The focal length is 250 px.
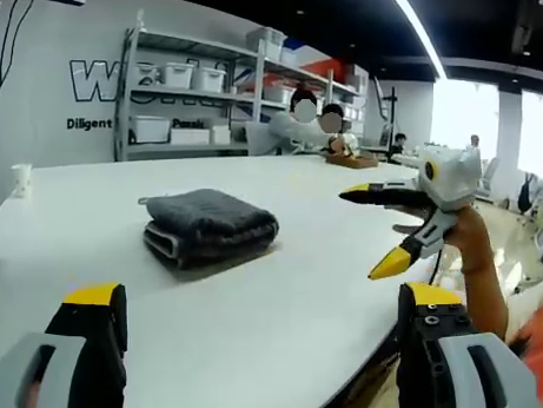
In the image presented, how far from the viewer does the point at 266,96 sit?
3190mm

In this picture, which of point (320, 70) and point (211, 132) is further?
point (320, 70)

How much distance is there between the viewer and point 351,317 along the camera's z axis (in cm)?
26.2

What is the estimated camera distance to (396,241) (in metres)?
0.48

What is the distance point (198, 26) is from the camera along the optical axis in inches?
96.10

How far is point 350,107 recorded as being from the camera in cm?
424.1

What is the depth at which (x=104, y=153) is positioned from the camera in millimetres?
2210

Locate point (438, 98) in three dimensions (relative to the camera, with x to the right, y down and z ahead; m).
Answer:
(4.134, -2.419, 4.694)

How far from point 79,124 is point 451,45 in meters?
6.00

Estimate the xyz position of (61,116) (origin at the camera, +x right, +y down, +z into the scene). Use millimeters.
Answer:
(-2105, -820, 1735)

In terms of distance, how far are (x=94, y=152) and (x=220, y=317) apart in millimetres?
2684

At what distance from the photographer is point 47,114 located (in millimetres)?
1607

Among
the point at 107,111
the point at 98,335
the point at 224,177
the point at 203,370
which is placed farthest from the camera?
the point at 107,111

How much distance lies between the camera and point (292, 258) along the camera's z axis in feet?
1.29

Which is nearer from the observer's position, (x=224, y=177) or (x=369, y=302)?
(x=369, y=302)

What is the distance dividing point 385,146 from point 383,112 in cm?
36.0

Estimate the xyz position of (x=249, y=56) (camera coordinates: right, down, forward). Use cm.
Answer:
(-25.0, -172.6, 256.3)

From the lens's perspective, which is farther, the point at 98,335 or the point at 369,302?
the point at 369,302

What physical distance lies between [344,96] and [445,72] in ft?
9.09

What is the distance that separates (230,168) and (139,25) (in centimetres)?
171.5

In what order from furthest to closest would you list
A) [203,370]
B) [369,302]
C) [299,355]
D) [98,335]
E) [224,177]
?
1. [224,177]
2. [369,302]
3. [299,355]
4. [203,370]
5. [98,335]

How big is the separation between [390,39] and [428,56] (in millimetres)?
1217

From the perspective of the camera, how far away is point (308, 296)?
29.9cm
